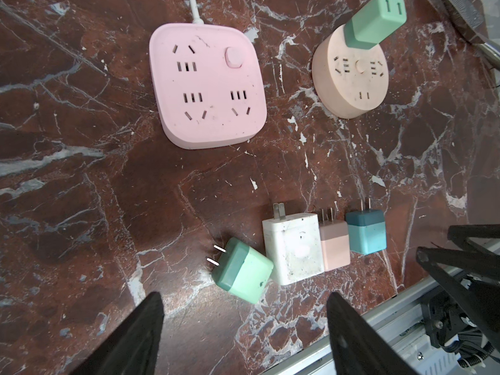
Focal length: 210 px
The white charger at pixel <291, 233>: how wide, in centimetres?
5.8 centimetres.
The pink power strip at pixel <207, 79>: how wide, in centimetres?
9.8 centimetres.
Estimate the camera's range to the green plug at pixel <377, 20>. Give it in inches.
8.6 inches.
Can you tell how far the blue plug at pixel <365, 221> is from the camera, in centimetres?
25.0 centimetres.
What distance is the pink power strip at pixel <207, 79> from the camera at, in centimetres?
18.7 centimetres.
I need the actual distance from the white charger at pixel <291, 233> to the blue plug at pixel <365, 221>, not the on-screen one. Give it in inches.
4.2 inches.
